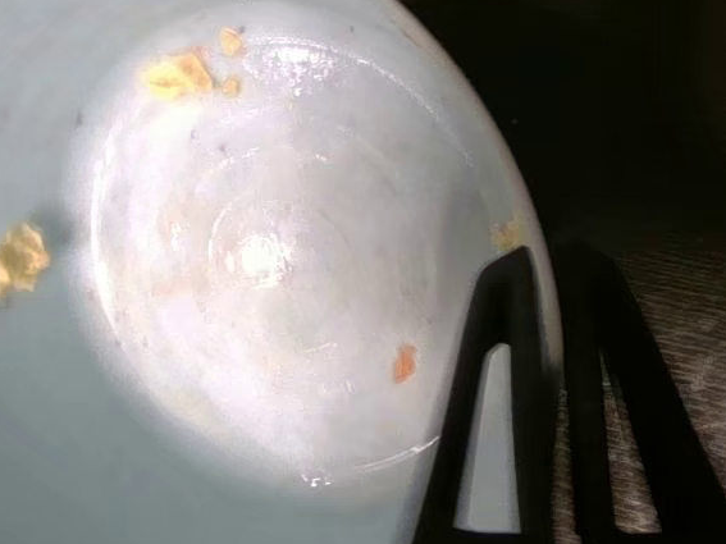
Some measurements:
Query: Which of these two is further from the camera: the spot at pixel (288, 323), the spot at pixel (676, 168)?
[A] the spot at pixel (676, 168)
[B] the spot at pixel (288, 323)
Result: B
Query: How far is the spot at pixel (415, 222) from where the picture was taken?
[A] 16.4 centimetres
[B] 30.9 centimetres
[C] 8.7 centimetres
Result: A
Query: what is distance of the spot at pixel (580, 186) to the camera
[A] 69.1 centimetres
[B] 16.3 centimetres
[C] 33.6 centimetres
Result: B
